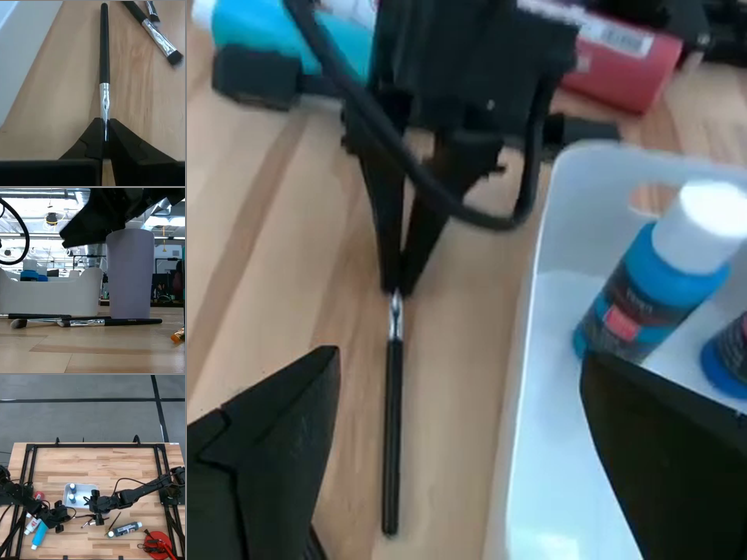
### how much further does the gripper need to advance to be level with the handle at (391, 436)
Around 3.2 inches

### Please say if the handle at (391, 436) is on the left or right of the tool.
Left

